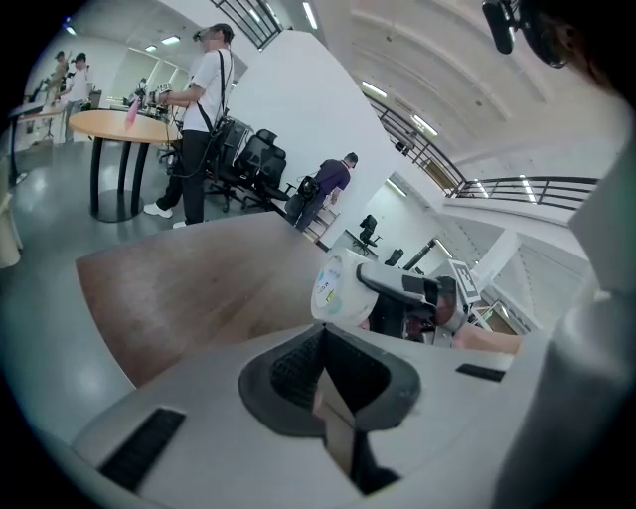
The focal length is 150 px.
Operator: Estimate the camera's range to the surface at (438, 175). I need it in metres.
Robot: 3.08 meters
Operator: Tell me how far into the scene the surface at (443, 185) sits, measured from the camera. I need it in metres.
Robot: 3.15 meters
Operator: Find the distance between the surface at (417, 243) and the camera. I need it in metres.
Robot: 4.60 meters
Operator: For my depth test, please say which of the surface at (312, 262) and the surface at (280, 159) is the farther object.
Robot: the surface at (280, 159)
